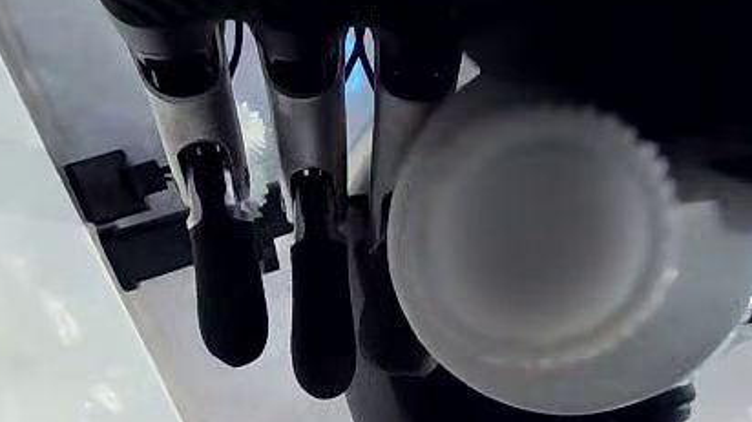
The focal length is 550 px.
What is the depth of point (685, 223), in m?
0.098
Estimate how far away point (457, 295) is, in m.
0.108
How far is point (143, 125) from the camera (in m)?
0.452
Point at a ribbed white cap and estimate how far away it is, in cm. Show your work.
Location: (535, 242)
Endpoints: (394, 188), (728, 335)
Apparent span = sqrt((728 - 394)**2 + (335 - 188)**2) = 365 px
Actual span ~ 7.0 cm
Distance from the camera = focal length * actual span / apparent span = 550 * 7.0 / 365 = 10.5 cm
